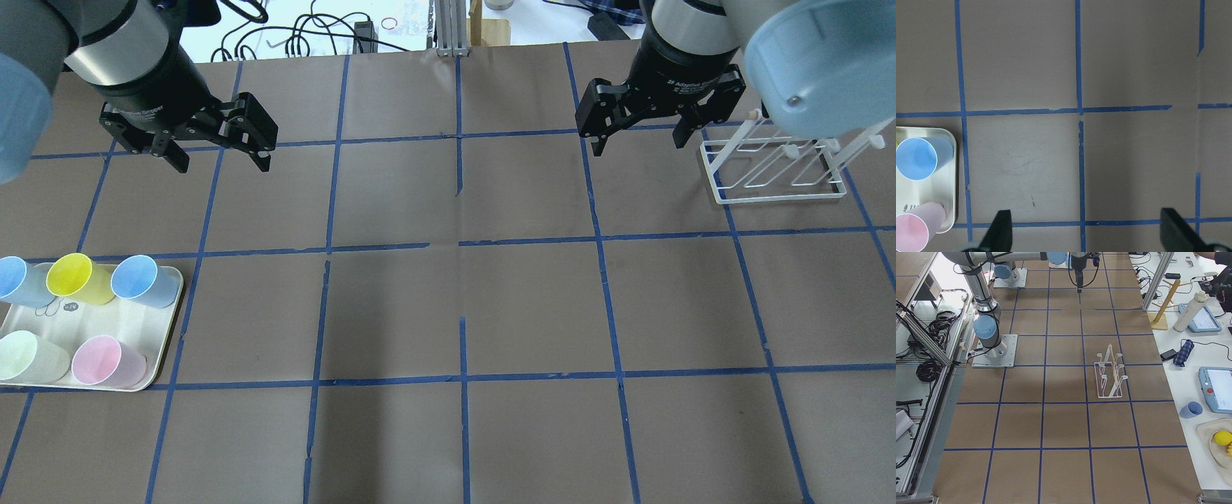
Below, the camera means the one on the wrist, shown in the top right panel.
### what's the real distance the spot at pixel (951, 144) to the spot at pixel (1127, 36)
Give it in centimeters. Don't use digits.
forty-two centimetres

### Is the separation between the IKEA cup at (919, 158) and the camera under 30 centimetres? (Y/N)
N

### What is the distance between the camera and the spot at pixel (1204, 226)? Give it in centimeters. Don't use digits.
fifty-one centimetres

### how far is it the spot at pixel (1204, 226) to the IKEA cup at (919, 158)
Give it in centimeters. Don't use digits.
sixty centimetres

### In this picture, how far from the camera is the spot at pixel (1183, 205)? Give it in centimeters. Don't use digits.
fifty-one centimetres

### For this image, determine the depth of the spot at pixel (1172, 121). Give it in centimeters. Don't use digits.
forty-nine centimetres

